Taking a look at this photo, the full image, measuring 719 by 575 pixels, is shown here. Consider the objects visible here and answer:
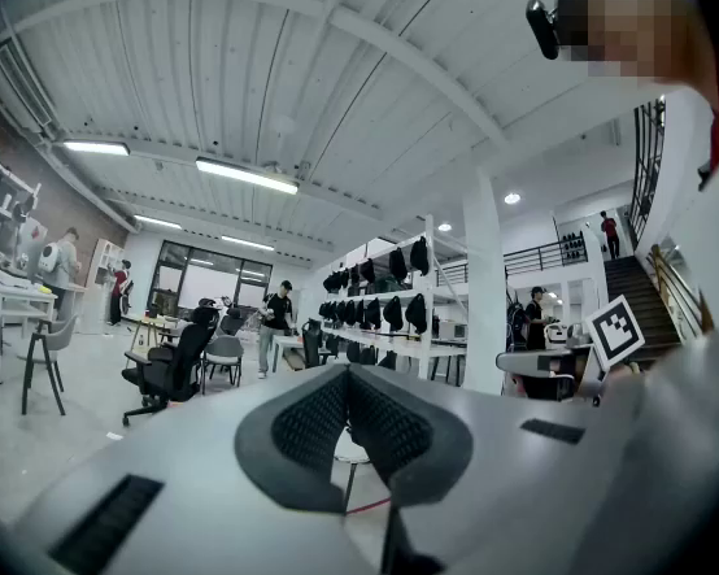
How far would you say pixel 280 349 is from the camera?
8.526 ft

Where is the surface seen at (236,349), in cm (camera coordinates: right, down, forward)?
(-150.8, 80.9, 214.1)

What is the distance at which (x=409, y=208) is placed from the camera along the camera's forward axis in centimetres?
236.0

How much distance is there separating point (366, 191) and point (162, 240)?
539.6 centimetres

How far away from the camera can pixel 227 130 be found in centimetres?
142.9

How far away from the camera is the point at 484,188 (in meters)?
1.506

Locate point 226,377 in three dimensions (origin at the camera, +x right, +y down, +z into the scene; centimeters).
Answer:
(-203.1, 144.7, 255.1)

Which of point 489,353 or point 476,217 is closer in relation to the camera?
point 489,353

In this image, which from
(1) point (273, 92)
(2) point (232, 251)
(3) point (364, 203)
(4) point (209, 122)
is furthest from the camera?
(2) point (232, 251)

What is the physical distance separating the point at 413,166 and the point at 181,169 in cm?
326.9

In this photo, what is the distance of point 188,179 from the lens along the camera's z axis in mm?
2156

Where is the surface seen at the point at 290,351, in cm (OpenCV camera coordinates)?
(-164.6, 155.9, 446.5)

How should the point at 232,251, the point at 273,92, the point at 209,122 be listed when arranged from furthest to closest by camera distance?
the point at 232,251, the point at 209,122, the point at 273,92

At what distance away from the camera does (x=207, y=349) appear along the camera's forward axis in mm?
1939

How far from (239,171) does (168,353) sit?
212.7 cm

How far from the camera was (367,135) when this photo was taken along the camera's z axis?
1603 mm

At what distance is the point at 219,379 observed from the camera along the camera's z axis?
237.4 centimetres

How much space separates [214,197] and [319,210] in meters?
1.949

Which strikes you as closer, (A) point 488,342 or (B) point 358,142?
(A) point 488,342

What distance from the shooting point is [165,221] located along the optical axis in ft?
9.479

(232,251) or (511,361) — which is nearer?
(511,361)

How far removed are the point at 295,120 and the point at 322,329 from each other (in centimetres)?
264.3

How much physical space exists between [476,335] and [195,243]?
5.920 metres
